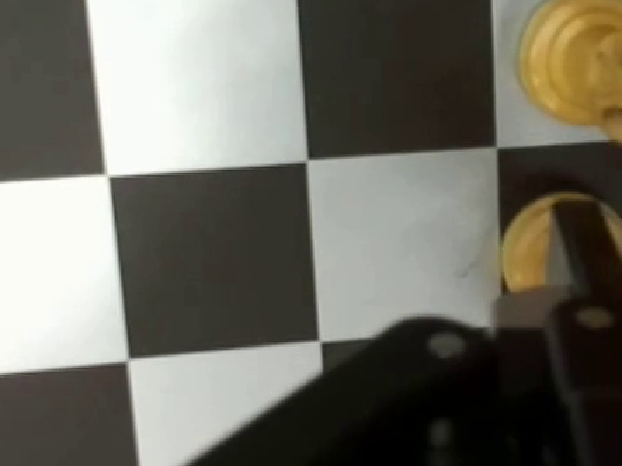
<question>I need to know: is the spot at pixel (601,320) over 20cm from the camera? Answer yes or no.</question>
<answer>no</answer>
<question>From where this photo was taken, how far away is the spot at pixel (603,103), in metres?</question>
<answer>0.166</answer>
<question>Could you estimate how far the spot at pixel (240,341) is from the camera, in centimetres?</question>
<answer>22.6</answer>
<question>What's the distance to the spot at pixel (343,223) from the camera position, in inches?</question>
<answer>8.7</answer>
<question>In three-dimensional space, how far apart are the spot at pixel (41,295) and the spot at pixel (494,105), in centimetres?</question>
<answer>10.1</answer>
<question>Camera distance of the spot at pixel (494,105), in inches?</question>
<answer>8.4</answer>
